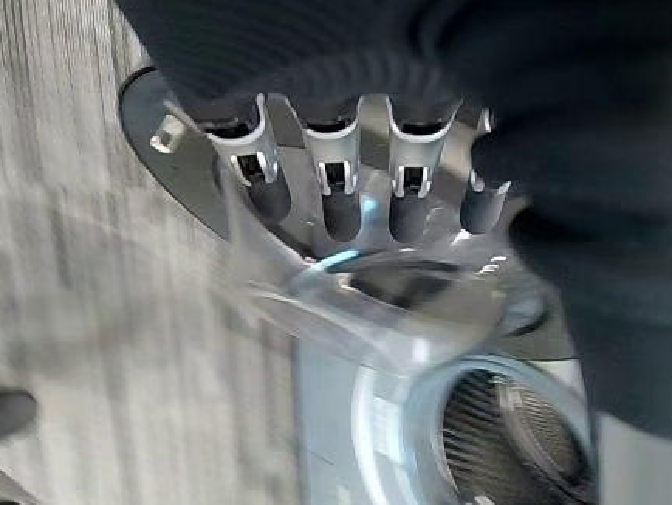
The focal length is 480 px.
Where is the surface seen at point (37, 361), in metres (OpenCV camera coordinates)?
(-0.370, 0.139, 0.635)

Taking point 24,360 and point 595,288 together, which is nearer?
point 595,288

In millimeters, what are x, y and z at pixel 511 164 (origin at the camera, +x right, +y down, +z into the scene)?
(24, -12, 65)

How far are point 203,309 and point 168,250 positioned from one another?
10.3 cm

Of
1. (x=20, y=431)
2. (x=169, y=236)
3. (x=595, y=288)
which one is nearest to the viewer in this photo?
(x=595, y=288)

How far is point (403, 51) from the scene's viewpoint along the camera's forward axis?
7.2 centimetres

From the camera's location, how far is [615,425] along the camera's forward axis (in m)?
0.067

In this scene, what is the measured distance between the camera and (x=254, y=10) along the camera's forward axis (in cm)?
7.3

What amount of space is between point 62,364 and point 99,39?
41.7 centimetres

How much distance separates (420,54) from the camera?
70mm

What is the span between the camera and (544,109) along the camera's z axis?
0.057 metres

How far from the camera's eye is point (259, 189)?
179 millimetres

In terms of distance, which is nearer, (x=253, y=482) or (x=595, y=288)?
(x=595, y=288)

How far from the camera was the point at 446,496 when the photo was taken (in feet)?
2.186

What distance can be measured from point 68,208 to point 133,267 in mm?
106

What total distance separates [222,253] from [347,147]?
2.115 feet

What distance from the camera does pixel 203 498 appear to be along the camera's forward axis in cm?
76.0

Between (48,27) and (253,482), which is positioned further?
(253,482)

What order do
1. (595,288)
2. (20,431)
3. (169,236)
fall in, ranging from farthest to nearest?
(169,236) > (20,431) > (595,288)

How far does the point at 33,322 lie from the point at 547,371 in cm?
62.0

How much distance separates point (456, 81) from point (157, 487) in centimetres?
80.3

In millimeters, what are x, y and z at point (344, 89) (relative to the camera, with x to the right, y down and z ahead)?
(2, -27, 85)

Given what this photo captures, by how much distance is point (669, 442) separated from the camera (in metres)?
0.061
